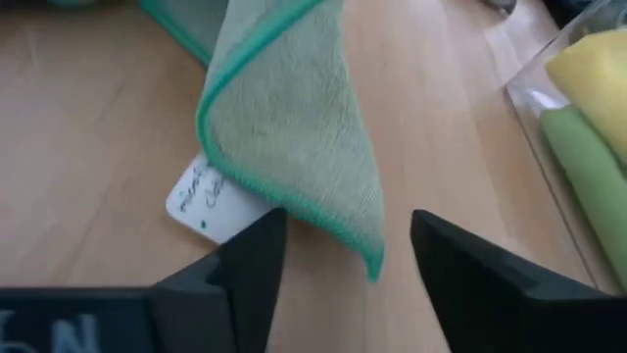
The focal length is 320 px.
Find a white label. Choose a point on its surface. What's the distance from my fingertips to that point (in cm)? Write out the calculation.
Where the fingertips would meet: pixel (344, 230), depth ≈ 10.9 cm
White label: pixel (212, 200), depth ≈ 10.6 cm
Ahead = object depth − fingertip depth = 10.6 − 10.9 = -0.3 cm
Right of the fingertips ≈ -4.4 cm
Down from the fingertips ≈ -1.0 cm
Distance = √(ahead² + right² + down²) = √((-0.3)² + (-4.4)² + (-1.0)²) = 4.5 cm
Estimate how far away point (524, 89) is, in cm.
28.6
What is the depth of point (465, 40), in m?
0.305
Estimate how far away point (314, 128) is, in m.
0.107
